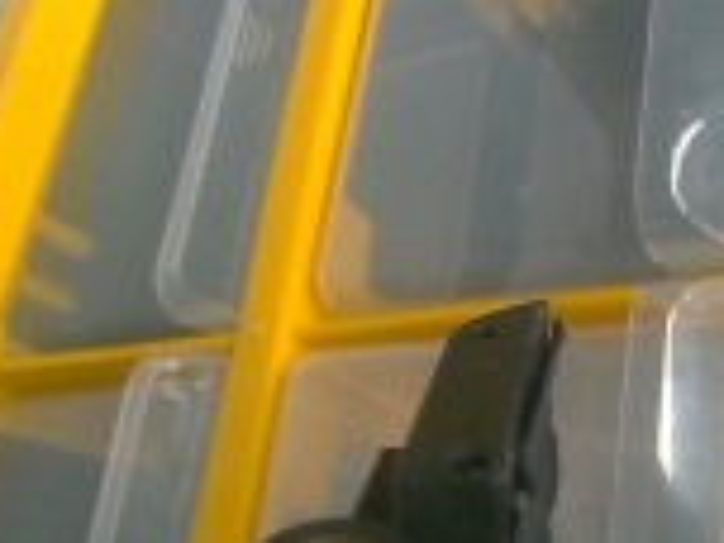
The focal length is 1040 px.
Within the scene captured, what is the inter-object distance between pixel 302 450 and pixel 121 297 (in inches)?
2.72

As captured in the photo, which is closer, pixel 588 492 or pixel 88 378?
pixel 588 492

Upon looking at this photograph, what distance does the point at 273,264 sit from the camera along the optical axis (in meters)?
0.193

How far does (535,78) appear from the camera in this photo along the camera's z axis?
182 millimetres

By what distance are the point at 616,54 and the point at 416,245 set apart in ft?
0.155

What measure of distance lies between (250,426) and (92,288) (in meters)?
0.072

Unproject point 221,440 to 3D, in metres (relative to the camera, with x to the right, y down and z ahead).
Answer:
(-0.023, 0.029, 0.182)

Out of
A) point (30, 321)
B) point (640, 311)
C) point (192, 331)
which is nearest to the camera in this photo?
point (640, 311)

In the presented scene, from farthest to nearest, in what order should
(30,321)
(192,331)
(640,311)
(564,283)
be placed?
1. (30,321)
2. (192,331)
3. (564,283)
4. (640,311)

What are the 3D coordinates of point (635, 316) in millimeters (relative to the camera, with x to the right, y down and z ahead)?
(37, 6, 138)

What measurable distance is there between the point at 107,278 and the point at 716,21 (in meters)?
0.141

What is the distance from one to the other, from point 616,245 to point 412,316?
1.45 inches

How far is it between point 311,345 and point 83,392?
2.46 inches

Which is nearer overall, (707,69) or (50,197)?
(707,69)

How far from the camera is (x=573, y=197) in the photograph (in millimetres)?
165

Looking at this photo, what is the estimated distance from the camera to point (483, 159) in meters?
0.182

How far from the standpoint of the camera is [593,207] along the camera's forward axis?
0.530 ft

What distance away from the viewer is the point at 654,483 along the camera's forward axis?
5.03 inches

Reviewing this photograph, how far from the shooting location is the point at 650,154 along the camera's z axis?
0.470ft

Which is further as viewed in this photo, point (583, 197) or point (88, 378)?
point (88, 378)

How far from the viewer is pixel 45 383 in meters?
0.231

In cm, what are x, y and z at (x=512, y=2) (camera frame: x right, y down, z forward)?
(2.8, -5.0, 19.4)

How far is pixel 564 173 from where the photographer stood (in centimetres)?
16.8
